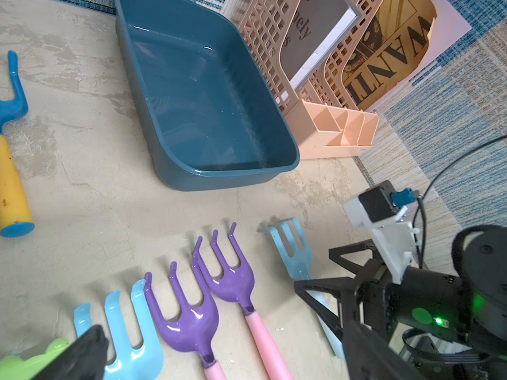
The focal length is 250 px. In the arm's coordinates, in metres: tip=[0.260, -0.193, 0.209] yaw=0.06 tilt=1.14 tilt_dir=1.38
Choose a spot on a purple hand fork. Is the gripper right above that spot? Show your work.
Purple hand fork: at (188, 334)
Going straight down, the gripper lands at: (134, 363)
Offset right in the image: about 0.051 m
Offset up in the image: about 0.025 m
Image right, in the arm's axes = (cos(yaw), sin(yaw)) = (cos(0.06), sin(0.06)) = (0.998, 0.060)
Image up, in the arm's axes = (-sin(yaw), cos(yaw)) = (-0.060, 0.998)
Move = offset right * image right + offset up * image up = 0.051 * (0.998, 0.060) + 0.025 * (-0.060, 0.998) = (0.049, 0.028) m
Target = tip + move = (0.260, -0.193) + (0.049, 0.028) = (0.309, -0.165) m
Length of the move = sqrt(0.049^2 + 0.028^2) = 0.056 m
Lined up (within 0.02 m)? 0.056 >= 0.02, so no
